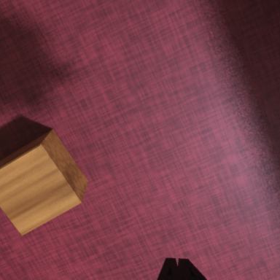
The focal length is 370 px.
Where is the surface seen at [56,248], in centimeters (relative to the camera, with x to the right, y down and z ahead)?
(-5.8, 7.6, 25.5)

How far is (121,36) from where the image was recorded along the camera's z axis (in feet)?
0.71

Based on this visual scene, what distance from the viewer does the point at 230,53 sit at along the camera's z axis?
219mm

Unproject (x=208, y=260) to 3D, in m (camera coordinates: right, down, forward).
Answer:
(0.048, 0.085, 0.259)

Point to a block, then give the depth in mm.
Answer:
(36, 183), 205 mm

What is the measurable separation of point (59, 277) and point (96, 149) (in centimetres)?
10.1

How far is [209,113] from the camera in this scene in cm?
22.9

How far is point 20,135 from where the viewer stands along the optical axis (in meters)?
0.23

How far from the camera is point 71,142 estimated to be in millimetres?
233

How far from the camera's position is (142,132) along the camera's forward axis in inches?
9.14

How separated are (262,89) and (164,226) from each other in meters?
0.11

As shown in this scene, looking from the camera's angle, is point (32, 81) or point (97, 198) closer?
point (32, 81)

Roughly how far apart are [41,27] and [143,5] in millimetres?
61

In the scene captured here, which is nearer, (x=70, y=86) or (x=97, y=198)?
(x=70, y=86)

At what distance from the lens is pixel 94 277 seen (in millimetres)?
262

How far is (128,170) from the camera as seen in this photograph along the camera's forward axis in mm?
239

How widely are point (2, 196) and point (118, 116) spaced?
8.3cm
